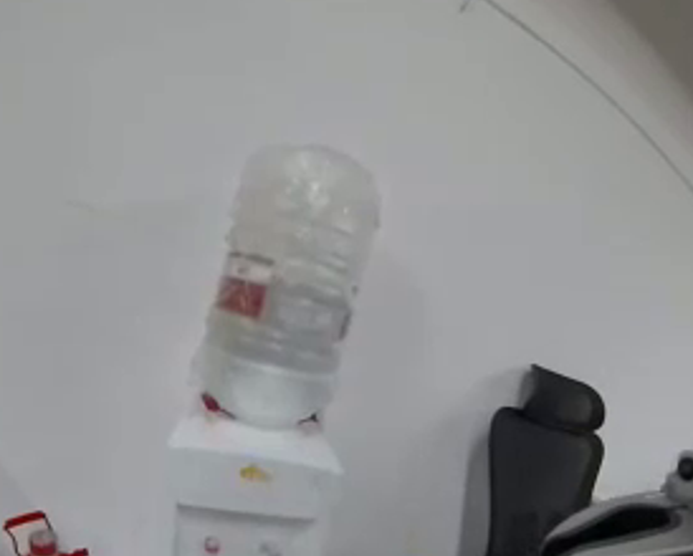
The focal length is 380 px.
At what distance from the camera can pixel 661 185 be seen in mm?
1290

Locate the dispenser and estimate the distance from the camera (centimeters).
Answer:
[246, 531], 55.1 centimeters

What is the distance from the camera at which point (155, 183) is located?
83.4 centimetres

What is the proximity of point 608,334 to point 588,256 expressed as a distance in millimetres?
287

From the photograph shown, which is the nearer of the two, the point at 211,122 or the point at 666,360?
the point at 211,122

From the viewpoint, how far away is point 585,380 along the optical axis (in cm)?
109.1

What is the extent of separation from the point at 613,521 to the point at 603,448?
3.720 ft

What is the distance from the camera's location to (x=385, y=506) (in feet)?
2.90

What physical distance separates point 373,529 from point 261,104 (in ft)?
3.64

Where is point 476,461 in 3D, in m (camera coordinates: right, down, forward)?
(0.376, 0.520, 0.964)

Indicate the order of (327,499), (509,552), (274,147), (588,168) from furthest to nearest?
1. (588,168)
2. (509,552)
3. (274,147)
4. (327,499)

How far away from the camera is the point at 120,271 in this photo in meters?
0.79

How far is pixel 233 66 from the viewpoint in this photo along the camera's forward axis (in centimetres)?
90.9

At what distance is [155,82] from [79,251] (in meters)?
0.41

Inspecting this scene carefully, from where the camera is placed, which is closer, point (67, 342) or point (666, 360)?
point (67, 342)

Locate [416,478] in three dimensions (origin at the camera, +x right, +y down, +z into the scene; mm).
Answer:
(182, 538, 914)

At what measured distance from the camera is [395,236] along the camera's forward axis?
970 mm

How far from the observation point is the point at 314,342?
0.65 m
